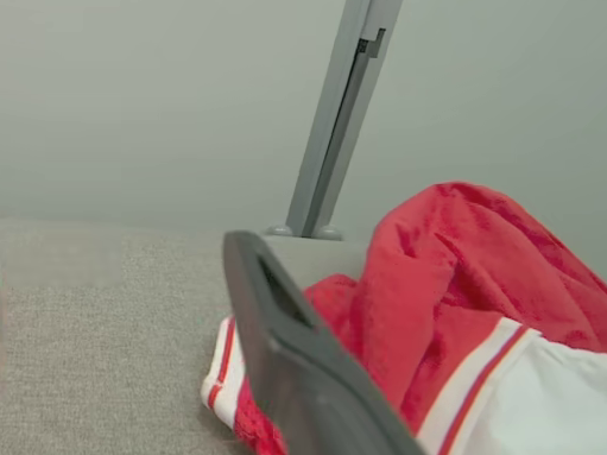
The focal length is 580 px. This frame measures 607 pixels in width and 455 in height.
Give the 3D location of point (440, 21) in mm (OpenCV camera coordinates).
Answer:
(154, -243, 752)

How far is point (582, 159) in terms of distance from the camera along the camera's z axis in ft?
3.023

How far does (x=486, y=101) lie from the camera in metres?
0.825

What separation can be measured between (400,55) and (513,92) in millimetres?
166

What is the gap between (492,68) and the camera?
0.806m

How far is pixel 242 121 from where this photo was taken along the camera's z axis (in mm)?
711

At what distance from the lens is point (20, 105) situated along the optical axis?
60.0 centimetres

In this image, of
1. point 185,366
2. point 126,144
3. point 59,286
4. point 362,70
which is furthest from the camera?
point 362,70

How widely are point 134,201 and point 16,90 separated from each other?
200mm

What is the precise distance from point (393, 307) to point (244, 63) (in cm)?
44.6

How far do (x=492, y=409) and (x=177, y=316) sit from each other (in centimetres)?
16.0

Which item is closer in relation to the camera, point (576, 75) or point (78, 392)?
point (78, 392)

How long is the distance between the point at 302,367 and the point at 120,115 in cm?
62.6

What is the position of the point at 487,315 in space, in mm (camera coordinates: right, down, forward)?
(86, 43, 324)

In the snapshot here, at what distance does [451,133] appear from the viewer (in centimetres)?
83.3

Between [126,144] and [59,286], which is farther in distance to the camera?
[126,144]

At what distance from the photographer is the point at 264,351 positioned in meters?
0.083

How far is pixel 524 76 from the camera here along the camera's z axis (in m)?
0.827

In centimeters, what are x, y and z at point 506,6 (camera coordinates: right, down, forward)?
(23.1, -26.2, 77.2)

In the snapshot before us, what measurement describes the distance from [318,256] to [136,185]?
12.29 inches

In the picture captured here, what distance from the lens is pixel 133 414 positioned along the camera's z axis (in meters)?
0.258

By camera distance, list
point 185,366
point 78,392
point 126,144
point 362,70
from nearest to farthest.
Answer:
point 78,392 < point 185,366 < point 126,144 < point 362,70

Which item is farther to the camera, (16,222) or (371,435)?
(16,222)
